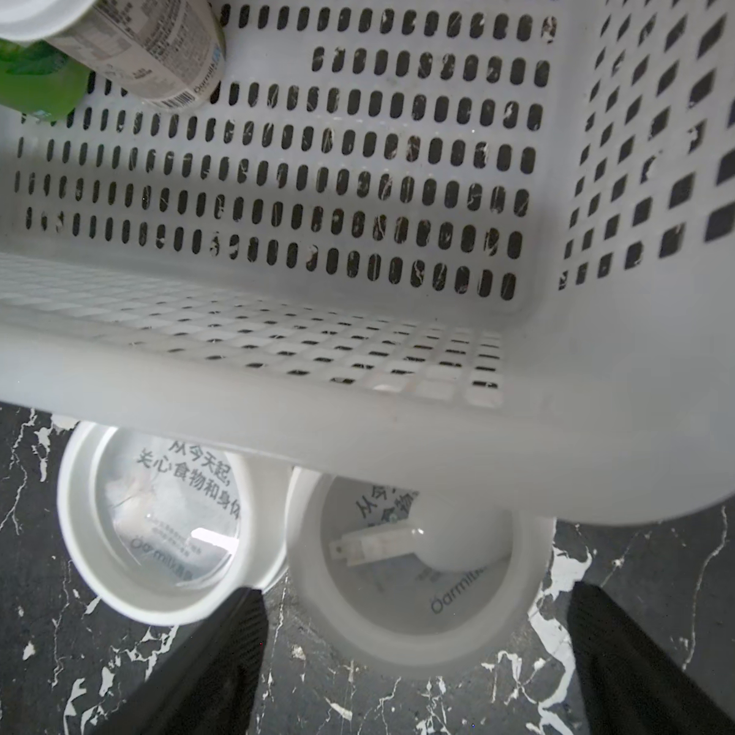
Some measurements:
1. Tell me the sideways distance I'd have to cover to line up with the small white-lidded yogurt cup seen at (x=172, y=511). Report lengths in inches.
left: 3.0 in
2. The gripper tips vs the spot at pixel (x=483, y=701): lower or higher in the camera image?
higher
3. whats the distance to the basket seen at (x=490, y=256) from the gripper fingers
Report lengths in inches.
roughly 4.8 in
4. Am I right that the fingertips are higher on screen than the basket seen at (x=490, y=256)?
no
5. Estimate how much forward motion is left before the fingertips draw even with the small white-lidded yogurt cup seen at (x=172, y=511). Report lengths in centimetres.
roughly 3.1 cm
